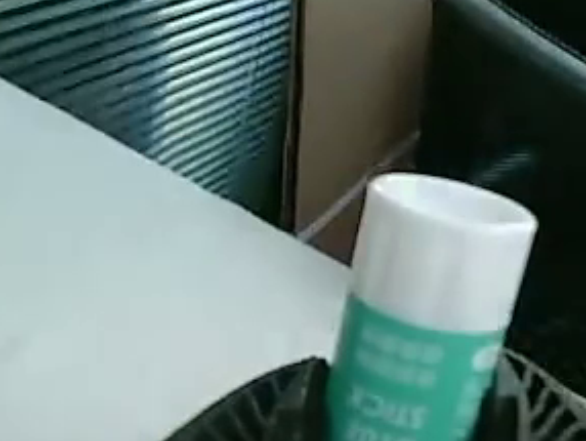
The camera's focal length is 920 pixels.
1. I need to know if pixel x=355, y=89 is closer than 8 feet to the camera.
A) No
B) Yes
B
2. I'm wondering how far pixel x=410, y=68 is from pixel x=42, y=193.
3 feet
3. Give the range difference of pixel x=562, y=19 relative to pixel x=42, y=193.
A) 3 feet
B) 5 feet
A
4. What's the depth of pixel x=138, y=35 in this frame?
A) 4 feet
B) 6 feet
A
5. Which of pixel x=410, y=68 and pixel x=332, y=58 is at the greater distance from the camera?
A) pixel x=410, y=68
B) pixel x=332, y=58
A
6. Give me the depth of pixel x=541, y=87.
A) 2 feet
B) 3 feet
A
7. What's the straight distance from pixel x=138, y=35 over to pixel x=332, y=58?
1 foot
